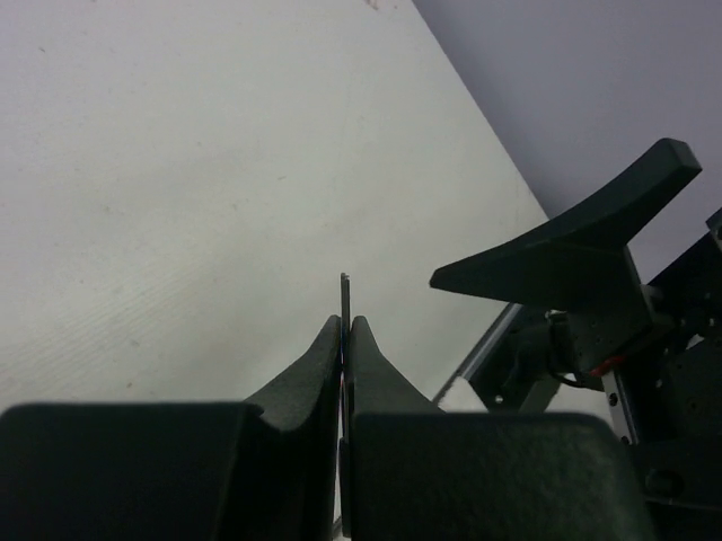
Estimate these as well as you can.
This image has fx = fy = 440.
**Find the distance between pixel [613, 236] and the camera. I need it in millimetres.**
It's 193 mm away.

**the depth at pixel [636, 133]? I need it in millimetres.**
It's 611 mm away.

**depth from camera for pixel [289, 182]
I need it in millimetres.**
Approximately 437 mm.

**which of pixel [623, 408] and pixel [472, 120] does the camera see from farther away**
I think pixel [472, 120].

